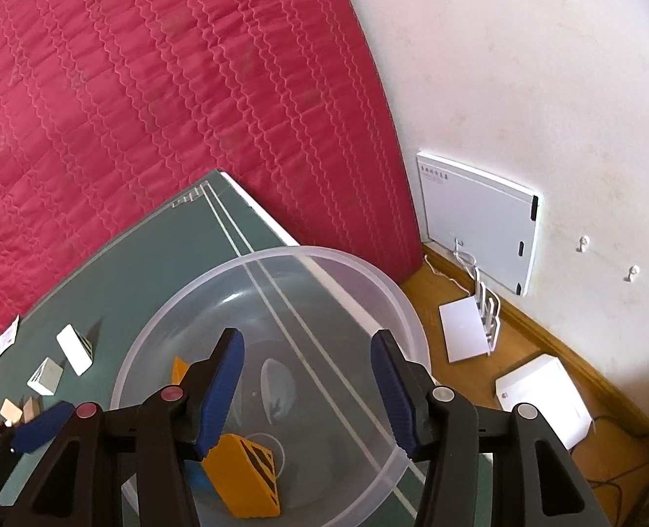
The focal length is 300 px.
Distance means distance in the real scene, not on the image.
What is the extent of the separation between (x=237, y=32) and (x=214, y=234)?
48.8 cm

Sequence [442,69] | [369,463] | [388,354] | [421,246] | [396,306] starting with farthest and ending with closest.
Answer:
[421,246] → [442,69] → [396,306] → [369,463] → [388,354]

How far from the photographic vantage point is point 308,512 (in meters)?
0.125

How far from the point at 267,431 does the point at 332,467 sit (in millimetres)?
49

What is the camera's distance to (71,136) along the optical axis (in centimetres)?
42.8

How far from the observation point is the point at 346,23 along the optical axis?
1.975 ft

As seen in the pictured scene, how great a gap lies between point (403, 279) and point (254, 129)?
761mm

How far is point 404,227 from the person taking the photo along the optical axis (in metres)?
1.007

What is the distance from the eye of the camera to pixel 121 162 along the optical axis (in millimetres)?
519

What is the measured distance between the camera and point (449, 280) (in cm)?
108.2

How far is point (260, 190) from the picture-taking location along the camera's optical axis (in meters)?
0.700

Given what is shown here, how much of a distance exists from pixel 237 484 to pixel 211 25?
0.747m

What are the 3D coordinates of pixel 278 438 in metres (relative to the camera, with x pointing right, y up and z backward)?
(-0.027, -0.109, -0.165)

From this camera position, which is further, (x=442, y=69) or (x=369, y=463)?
(x=442, y=69)

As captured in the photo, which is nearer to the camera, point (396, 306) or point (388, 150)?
point (396, 306)

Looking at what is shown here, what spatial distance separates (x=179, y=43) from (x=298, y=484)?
28.81 inches

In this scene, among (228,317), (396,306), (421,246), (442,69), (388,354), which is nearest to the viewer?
(388,354)

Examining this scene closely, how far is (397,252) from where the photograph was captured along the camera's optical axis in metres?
1.041

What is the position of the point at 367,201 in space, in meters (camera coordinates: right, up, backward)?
(0.129, 0.183, -0.877)

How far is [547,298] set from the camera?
0.657 meters

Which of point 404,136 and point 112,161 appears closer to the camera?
point 112,161

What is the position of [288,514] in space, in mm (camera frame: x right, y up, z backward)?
(-17, -141, -126)

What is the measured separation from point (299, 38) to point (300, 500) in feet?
2.621
